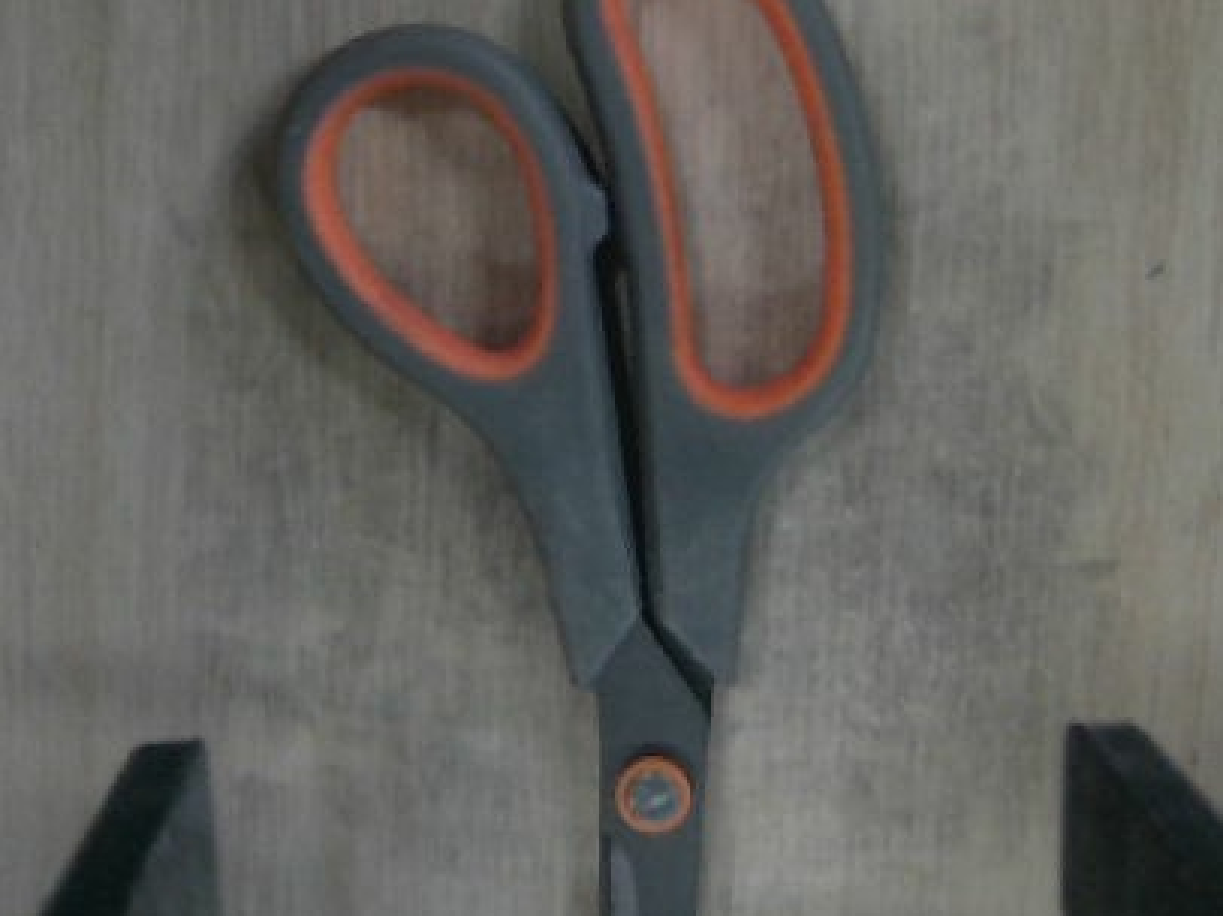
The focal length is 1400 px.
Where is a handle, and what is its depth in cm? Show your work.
Pixel: (715, 438)
Opposite edges: (629, 294), (880, 258)
Span in pixels = √((880 − 629)² + (294 − 258)²) = 254 px
True span ≈ 3.4 cm
Distance = focal length × true span / span in pixels = 1400 × 3.4 / 254 = 18.7 cm
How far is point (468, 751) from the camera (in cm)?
20.2
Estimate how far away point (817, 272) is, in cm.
19.1
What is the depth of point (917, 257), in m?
0.190
